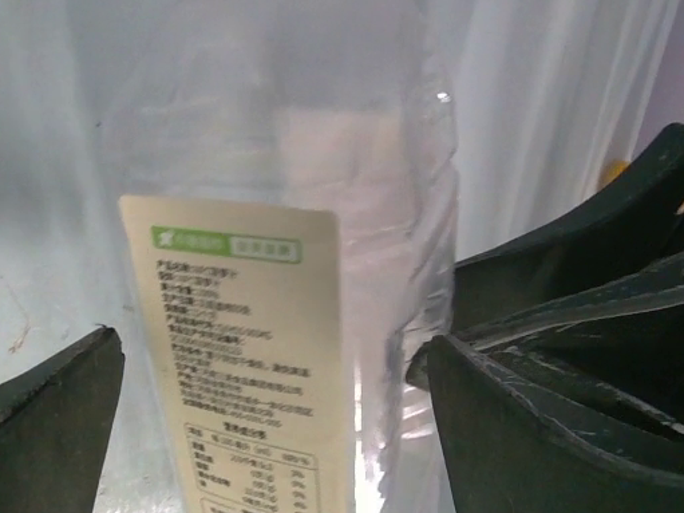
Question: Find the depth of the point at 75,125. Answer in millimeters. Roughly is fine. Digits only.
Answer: 147

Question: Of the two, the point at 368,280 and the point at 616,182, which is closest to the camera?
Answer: point at 368,280

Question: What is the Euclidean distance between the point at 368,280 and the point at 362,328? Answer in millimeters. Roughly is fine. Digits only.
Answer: 12

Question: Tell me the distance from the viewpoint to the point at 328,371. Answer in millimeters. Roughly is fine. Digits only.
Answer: 120

